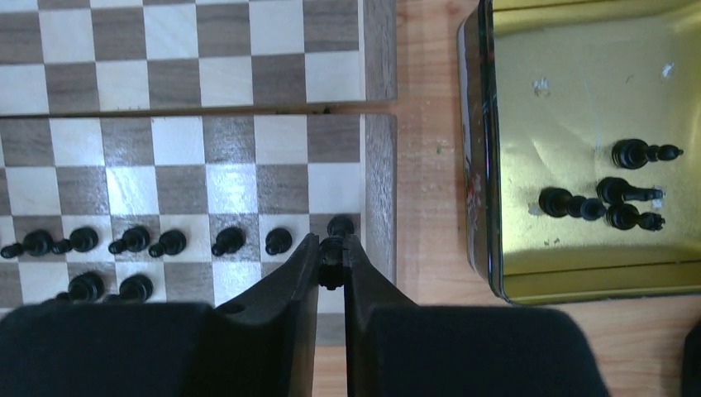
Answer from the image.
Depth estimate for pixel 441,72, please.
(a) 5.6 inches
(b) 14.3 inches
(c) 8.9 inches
(c) 8.9 inches
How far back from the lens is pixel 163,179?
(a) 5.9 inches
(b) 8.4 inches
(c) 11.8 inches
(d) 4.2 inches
(b) 8.4 inches
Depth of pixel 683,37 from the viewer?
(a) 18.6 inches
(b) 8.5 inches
(b) 8.5 inches
